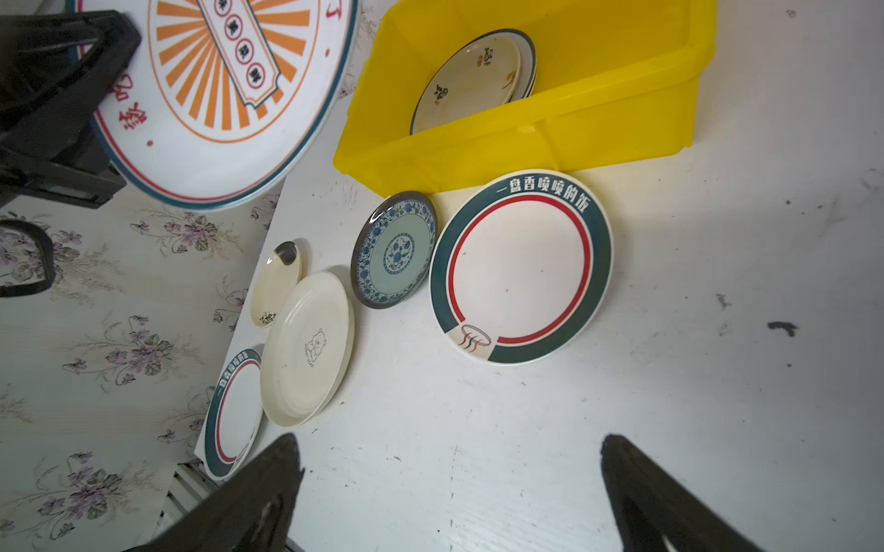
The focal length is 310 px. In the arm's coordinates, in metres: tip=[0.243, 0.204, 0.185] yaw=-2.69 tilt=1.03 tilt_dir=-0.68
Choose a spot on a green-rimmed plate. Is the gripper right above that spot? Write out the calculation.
Green-rimmed plate: at (520, 271)
Going straight down, the gripper lands at: (585, 433)
Offset right in the image ≈ -0.035 m
Offset up in the image ≈ 0.130 m
Image right, in the arm's axes = (cos(yaw), sin(yaw)) = (cos(-2.69), sin(-2.69)) = (-0.900, -0.436)
Image up, in the arm's axes = (-sin(yaw), cos(yaw)) = (0.436, -0.900)
Move = offset right × image right + offset up × image up = -0.035 × (-0.900, -0.436) + 0.130 × (0.436, -0.900) = (0.088, -0.102) m
Target = tip + move = (0.243, 0.204) + (0.088, -0.102) = (0.331, 0.102) m
Distance to move = √(0.088² + (-0.102)²) = 0.135 m
Lined up (within 0.02 m)? 0.135 ≥ 0.02, so no
